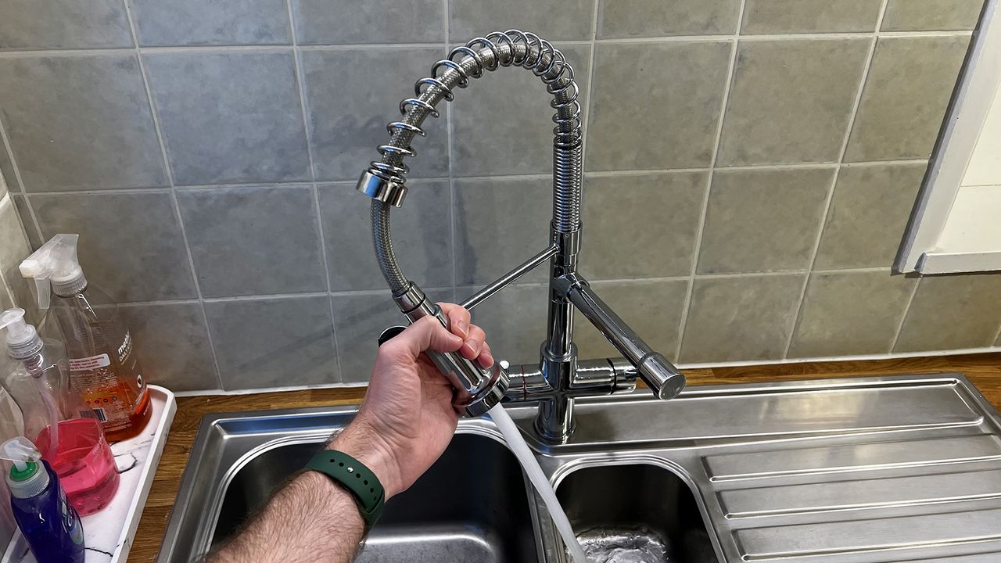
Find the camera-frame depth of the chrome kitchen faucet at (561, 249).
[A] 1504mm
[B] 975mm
B
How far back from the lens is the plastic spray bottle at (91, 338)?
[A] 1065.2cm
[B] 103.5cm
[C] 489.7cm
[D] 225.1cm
B
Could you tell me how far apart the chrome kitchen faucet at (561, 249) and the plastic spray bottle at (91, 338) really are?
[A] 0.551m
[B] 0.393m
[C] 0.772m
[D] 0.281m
A
